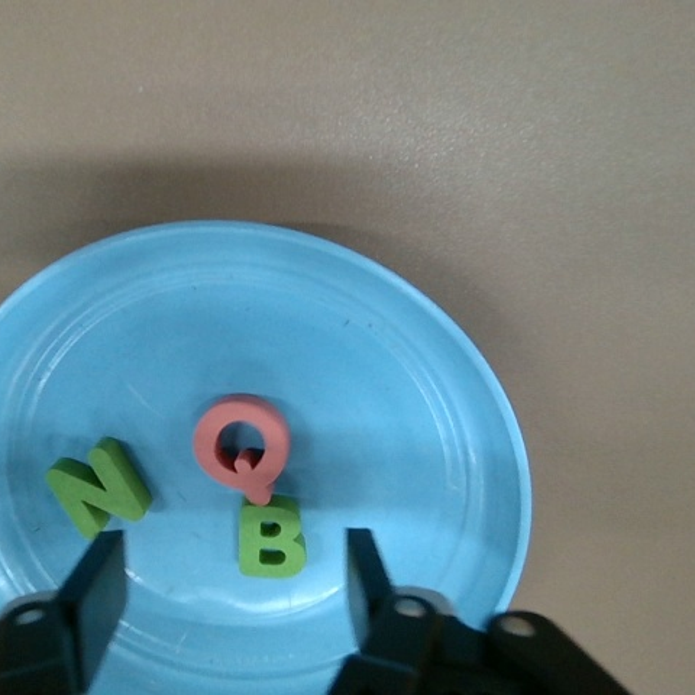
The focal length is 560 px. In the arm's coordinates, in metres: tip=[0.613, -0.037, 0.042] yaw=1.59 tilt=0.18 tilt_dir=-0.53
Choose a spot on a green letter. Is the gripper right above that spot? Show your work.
Green letter: pixel (272, 546)
Where the gripper would land: (248, 495)
Error right in the image ≈ 0.009 m
Error up in the image ≈ -0.019 m
Image right, in the arm's axes = (cos(yaw), sin(yaw)) = (cos(1.59), sin(1.59)) = (-0.019, 1.000)
Image up, in the arm's axes = (-sin(yaw), cos(yaw)) = (-1.000, -0.019)
Move = error right · image right + error up · image up = 0.009 · (-0.019, 1.000) + (-0.019) · (-1.000, -0.019) = (0.019, 0.009) m
Target = tip + move = (0.613, -0.037) + (0.019, 0.009) = (0.632, -0.028) m
Distance to move = √(0.019² + 0.009²) = 0.021 m
Lined up (within 0.02 m)? 0.021 ≥ 0.02, so no
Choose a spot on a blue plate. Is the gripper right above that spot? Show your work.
Blue plate: pixel (157, 322)
Where the gripper would land: (248, 495)
Error right in the image ≈ -0.028 m
Error up in the image ≈ 0.062 m
Image right, in the arm's axes = (cos(yaw), sin(yaw)) = (cos(1.59), sin(1.59)) = (-0.019, 1.000)
Image up, in the arm's axes = (-sin(yaw), cos(yaw)) = (-1.000, -0.019)
Move = error right · image right + error up · image up = -0.028 · (-0.019, 1.000) + 0.062 · (-1.000, -0.019) = (-0.061, -0.029) m
Target = tip + move = (0.613, -0.037) + (-0.061, -0.029) = (0.552, -0.066) m
Distance to move = √((-0.061)² + (-0.029)²) = 0.068 m
Lined up (within 0.02 m)? 0.068 ≥ 0.02, so no
